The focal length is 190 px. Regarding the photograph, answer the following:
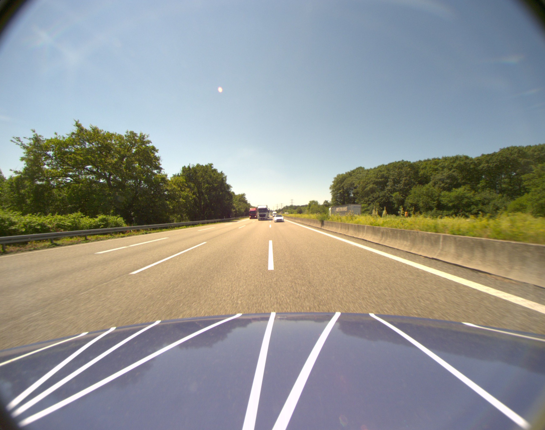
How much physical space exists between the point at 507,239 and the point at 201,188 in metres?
53.3

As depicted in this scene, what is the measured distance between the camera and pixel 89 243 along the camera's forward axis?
1258 cm

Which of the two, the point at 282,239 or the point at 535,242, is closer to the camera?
the point at 535,242

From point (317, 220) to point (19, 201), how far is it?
1372 inches

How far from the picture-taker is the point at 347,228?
12.6m

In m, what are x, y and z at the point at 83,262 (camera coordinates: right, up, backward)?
(-7.23, -1.73, -7.26)

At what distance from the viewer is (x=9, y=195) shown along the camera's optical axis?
21.7 metres

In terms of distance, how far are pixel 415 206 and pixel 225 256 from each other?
85640mm

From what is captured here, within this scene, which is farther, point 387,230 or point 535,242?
point 387,230

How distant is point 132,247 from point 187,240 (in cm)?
311

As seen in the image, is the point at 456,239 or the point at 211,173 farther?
the point at 211,173

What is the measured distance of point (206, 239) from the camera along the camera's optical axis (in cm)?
1341

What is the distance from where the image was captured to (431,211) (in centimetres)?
6004

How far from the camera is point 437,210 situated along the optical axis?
60.9m

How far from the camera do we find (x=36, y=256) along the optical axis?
8.93 meters

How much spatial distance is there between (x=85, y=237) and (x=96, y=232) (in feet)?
8.64

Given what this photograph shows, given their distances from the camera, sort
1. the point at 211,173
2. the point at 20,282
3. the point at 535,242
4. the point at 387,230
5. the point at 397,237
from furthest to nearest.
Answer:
the point at 211,173
the point at 387,230
the point at 397,237
the point at 20,282
the point at 535,242

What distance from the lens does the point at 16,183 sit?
75.8 feet

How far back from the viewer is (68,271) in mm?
6170

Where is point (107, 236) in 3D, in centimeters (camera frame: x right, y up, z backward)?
(-1444, -167, -1660)

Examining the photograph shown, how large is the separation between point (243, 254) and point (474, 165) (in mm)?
101194

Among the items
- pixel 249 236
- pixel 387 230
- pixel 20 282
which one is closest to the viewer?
pixel 20 282

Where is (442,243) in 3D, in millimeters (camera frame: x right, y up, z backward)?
(4943, -765, -5606)
